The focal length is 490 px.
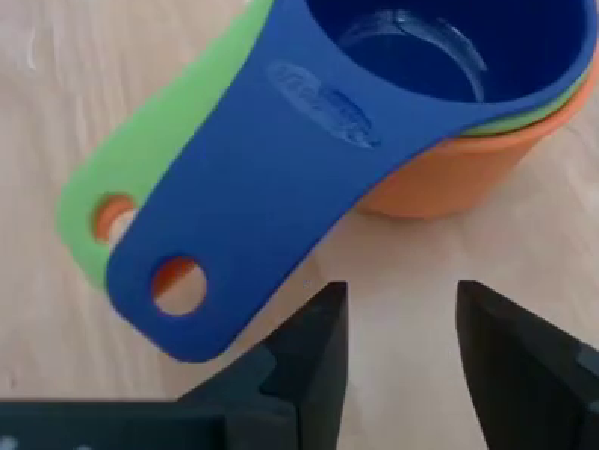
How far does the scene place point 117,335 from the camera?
13.1 centimetres

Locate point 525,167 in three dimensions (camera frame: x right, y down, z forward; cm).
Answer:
(7.6, -1.9, 15.7)

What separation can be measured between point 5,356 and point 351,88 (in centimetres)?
10.8

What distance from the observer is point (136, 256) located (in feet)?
0.296

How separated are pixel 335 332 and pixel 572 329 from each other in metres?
0.093

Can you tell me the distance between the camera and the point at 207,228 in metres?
0.088

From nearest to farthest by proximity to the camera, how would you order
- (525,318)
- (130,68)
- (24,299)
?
1. (525,318)
2. (24,299)
3. (130,68)

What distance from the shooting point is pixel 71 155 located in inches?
6.02

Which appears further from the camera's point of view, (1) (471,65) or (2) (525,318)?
(1) (471,65)

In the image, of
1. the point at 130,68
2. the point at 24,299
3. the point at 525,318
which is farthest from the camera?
the point at 130,68

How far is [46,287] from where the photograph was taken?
0.136 meters

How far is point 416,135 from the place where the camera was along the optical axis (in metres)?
0.085

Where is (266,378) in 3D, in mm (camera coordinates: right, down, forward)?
(-4, 20, 64)

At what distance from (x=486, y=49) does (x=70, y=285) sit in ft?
0.445

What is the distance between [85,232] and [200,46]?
0.098 metres

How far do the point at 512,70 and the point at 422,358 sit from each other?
0.086 meters

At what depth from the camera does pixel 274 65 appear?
9.0 cm

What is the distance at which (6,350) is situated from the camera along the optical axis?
130 millimetres

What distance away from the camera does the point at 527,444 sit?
6.9 centimetres

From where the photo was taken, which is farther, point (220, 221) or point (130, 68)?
point (130, 68)

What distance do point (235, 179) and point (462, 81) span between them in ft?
0.305

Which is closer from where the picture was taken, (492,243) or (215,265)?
(215,265)

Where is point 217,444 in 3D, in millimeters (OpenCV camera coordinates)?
(-6, 16, 37)
